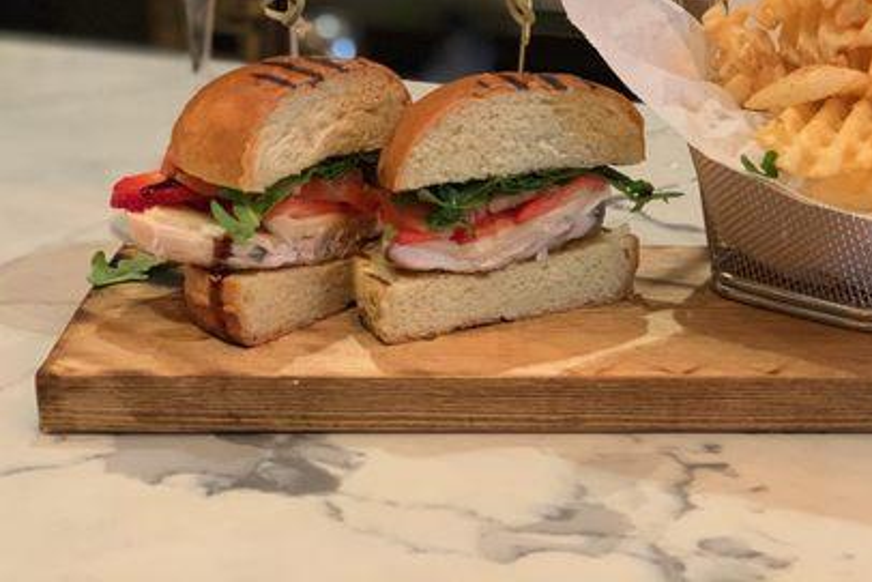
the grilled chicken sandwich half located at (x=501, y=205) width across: 0.091 meters
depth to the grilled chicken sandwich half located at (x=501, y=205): 0.908 meters
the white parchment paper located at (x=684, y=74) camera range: 0.937 meters
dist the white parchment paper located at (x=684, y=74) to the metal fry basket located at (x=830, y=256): 0.088 meters
